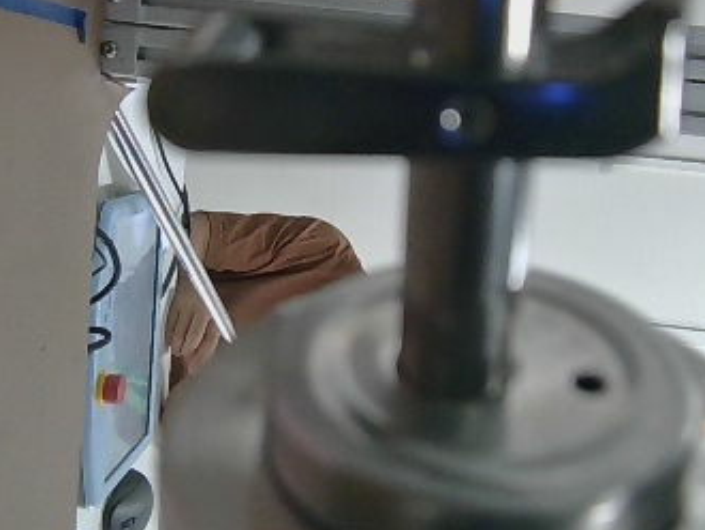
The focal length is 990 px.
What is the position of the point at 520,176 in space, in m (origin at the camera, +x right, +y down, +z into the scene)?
(0.022, -0.012, 0.129)

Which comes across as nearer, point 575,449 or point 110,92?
point 575,449

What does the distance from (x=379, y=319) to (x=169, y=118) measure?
4.2cm

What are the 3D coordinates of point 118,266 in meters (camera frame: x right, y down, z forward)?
(-0.221, 0.001, 0.929)

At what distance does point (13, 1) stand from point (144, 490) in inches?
31.57

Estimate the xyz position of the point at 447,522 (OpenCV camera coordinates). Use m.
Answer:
(0.011, 0.030, 0.115)

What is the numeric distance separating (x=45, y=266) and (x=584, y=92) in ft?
1.530

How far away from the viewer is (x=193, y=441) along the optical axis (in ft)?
0.456

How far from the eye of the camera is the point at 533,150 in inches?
4.92

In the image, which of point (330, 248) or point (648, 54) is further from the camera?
point (330, 248)

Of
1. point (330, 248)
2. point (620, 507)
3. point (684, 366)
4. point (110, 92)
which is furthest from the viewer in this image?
point (330, 248)

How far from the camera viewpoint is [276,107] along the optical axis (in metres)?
0.133

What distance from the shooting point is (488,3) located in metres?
0.120

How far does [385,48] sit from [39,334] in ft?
1.506

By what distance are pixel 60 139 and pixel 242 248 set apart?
1.113 meters

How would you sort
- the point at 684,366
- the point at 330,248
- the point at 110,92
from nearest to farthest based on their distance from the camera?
the point at 684,366 → the point at 110,92 → the point at 330,248

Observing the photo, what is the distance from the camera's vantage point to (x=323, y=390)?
133 mm

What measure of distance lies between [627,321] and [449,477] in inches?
1.76

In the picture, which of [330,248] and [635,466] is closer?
[635,466]

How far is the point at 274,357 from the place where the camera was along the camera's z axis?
143 millimetres

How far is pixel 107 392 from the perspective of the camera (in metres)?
0.911

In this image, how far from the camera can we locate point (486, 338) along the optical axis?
0.131m

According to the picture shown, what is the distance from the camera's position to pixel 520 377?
136 millimetres
